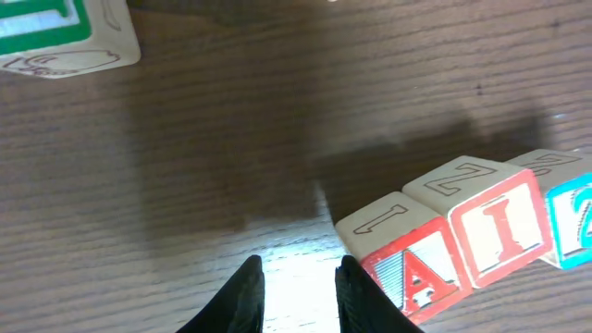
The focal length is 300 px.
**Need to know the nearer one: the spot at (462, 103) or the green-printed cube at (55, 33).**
green-printed cube at (55, 33)

